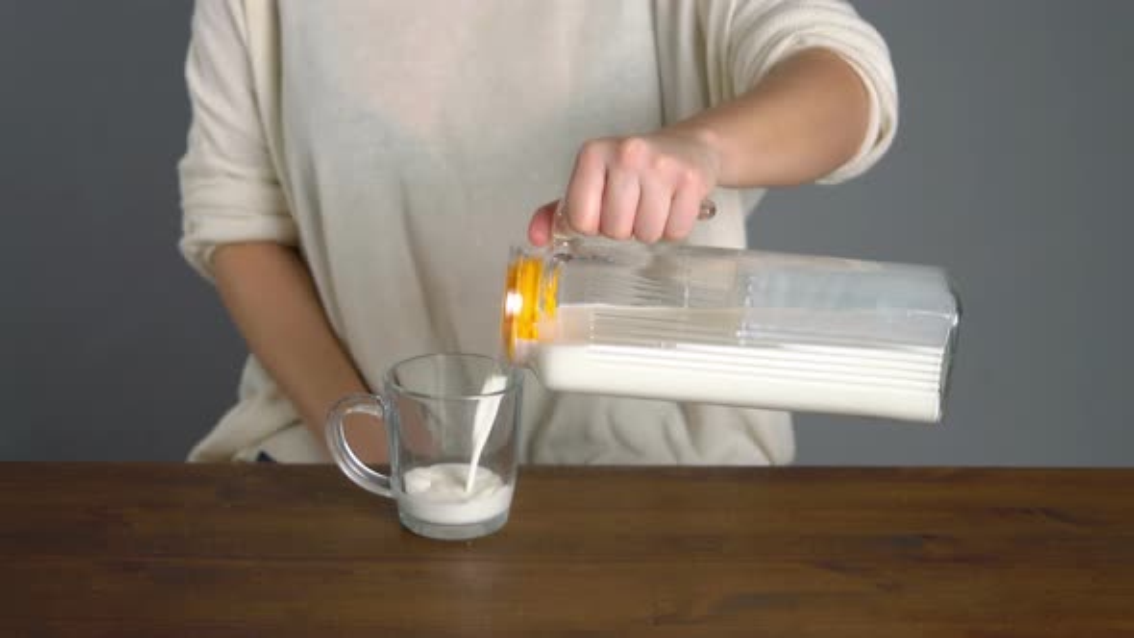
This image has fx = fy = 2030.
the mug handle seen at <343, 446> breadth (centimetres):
3.5
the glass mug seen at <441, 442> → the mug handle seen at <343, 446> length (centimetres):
6.1
